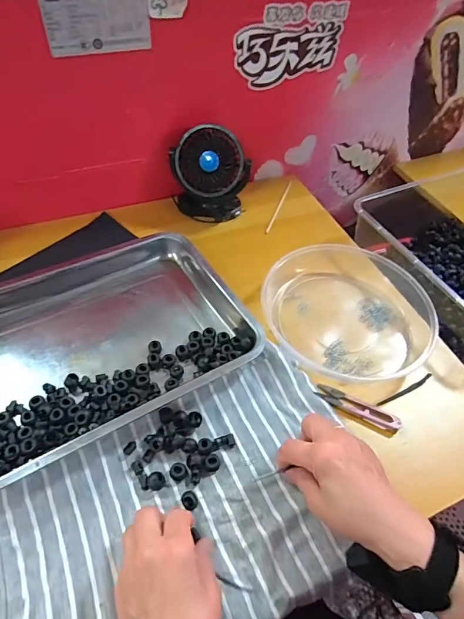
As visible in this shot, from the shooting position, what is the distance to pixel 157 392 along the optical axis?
1.542 feet

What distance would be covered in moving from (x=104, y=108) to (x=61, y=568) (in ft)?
1.907

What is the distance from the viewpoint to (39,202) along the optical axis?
644mm

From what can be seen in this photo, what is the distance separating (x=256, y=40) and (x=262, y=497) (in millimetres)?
602

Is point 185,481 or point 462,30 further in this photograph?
point 462,30

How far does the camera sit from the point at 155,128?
2.107ft

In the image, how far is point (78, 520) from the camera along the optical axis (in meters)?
0.393

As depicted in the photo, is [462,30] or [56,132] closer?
[56,132]

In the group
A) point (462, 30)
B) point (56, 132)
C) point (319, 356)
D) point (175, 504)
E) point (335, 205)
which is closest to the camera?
point (175, 504)

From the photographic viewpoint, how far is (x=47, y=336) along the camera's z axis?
0.521m

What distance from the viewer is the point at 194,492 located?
0.413 meters

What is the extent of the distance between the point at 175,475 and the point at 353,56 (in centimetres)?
68.1

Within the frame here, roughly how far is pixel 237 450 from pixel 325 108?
0.599 metres

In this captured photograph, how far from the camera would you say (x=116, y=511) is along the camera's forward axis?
39.8 centimetres

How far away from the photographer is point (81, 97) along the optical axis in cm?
58.1

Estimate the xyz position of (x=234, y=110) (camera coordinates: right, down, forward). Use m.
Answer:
(0.004, -0.320, 0.652)

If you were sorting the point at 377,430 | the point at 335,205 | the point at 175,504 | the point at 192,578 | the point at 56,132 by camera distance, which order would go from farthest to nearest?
the point at 335,205, the point at 56,132, the point at 377,430, the point at 175,504, the point at 192,578

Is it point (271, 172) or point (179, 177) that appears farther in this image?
point (271, 172)

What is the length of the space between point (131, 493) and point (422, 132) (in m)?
0.886

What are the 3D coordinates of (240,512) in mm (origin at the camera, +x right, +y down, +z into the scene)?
(8, 202, 405)

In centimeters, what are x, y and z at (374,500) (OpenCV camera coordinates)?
(12.1, 16.2, 34.6)

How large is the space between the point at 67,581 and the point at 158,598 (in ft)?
0.378

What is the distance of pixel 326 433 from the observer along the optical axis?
1.295 ft
